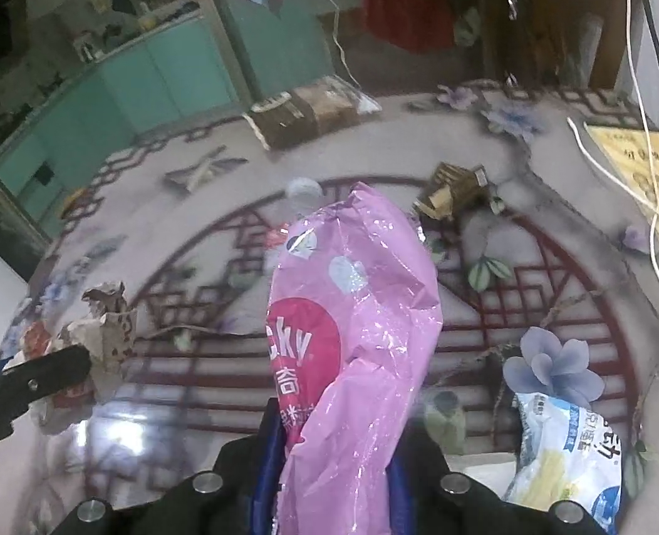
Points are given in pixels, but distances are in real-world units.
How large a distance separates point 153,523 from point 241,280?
274 millimetres

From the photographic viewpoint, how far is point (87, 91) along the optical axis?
6.586 feet

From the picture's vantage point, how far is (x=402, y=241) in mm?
110

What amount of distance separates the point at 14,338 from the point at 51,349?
0.345 metres

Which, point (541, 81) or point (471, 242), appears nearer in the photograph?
point (471, 242)

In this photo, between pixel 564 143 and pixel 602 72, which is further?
pixel 602 72

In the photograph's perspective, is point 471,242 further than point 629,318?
Yes

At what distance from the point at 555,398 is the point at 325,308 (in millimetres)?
169

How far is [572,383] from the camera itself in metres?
0.206

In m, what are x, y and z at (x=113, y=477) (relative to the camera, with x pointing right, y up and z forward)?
(-0.168, -0.155, 0.229)

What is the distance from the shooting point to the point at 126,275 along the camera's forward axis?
0.374m

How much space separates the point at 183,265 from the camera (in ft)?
1.177

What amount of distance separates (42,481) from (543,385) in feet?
1.364

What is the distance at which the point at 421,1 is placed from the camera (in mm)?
707

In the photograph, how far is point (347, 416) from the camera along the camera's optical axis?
0.293 ft

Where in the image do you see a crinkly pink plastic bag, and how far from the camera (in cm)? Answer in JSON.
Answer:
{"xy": [359, 346], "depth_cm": 10.0}

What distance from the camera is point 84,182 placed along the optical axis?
2036 millimetres

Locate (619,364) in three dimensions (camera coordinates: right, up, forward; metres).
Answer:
(0.200, -0.059, 0.203)
